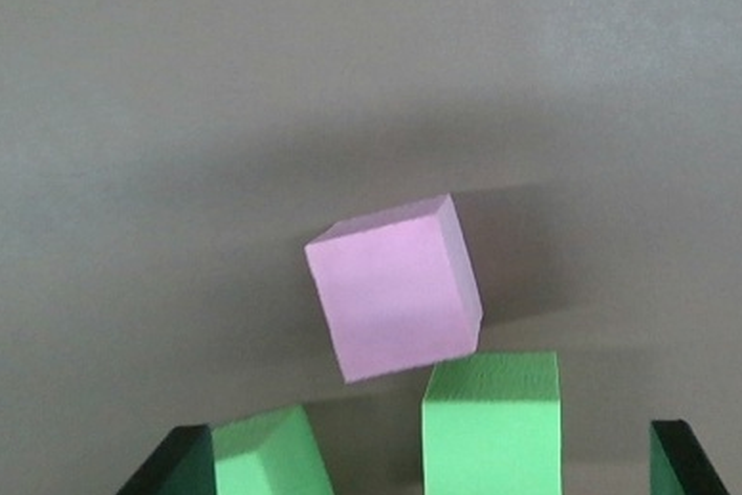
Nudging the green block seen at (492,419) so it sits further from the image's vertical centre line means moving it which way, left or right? right
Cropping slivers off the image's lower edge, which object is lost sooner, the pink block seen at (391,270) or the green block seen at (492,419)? the green block
